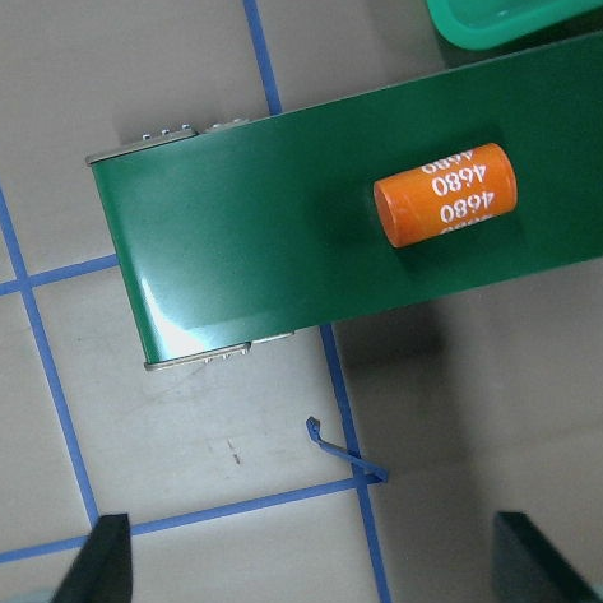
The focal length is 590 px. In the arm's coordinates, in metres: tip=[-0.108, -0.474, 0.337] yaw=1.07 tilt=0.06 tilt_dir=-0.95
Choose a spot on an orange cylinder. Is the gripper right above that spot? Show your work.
Orange cylinder: at (464, 189)
Where the gripper would land: (294, 328)
Error right in the picture ≈ 0.106 m
Error up in the picture ≈ 0.096 m
Picture right, in the arm's axes = (cos(yaw), sin(yaw)) = (cos(1.07), sin(1.07)) = (0.480, 0.877)
Picture up, in the arm's axes = (-sin(yaw), cos(yaw)) = (-0.877, 0.480)
Move = error right × picture right + error up × picture up = 0.106 × (0.480, 0.877) + 0.096 × (-0.877, 0.480) = (-0.033, 0.139) m
Target = tip + move = (-0.108, -0.474) + (-0.033, 0.139) = (-0.141, -0.335) m
Length of the move = √((-0.033)² + 0.139²) = 0.143 m
Lined up (within 0.02 m)? 0.143 ≥ 0.02, so no
